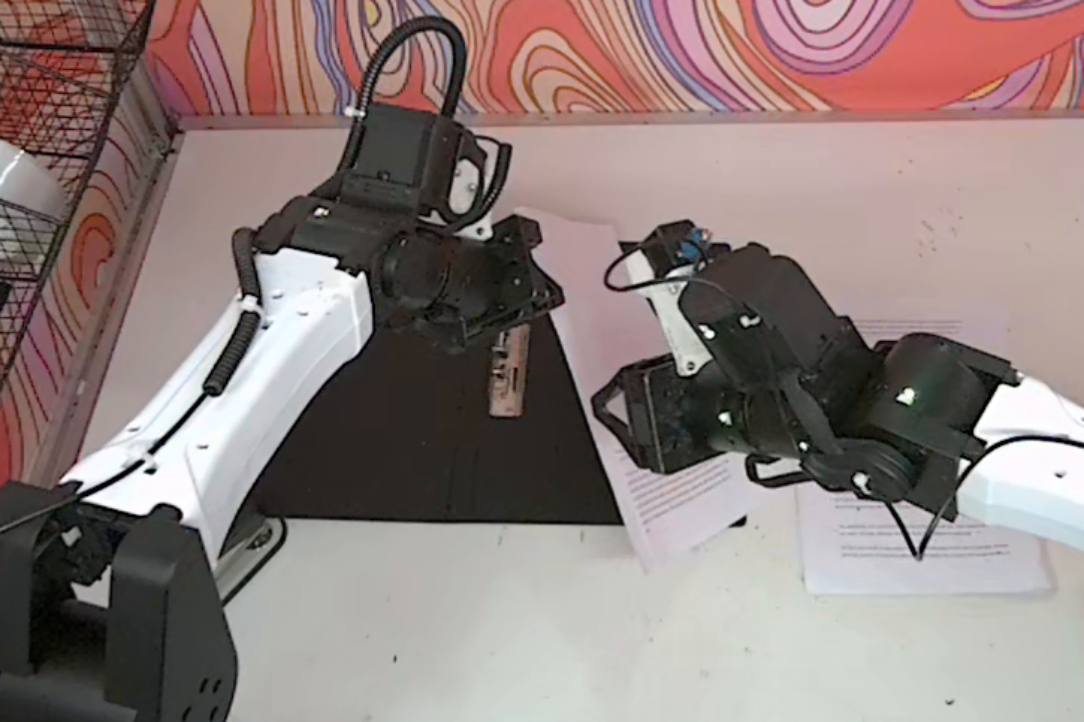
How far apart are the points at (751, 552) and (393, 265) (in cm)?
45.3
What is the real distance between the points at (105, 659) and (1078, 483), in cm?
42.8
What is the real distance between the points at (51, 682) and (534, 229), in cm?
41.9
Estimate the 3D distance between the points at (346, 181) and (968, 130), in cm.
80.5
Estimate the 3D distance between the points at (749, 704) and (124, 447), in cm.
55.2
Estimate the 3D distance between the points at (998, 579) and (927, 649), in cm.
9.0
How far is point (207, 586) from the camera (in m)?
0.461
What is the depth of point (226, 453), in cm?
49.2
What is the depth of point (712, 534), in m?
0.903
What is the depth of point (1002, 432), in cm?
51.9
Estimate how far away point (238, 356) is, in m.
0.528
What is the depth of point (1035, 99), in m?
1.276
